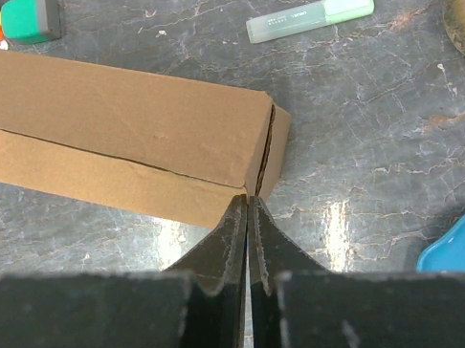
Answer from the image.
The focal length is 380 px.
Looking at the highlighter at (x=351, y=6), how wide is it?
About 0.9 inches
Actual length of the highlighter at (x=351, y=6), please.
About 4.6 inches
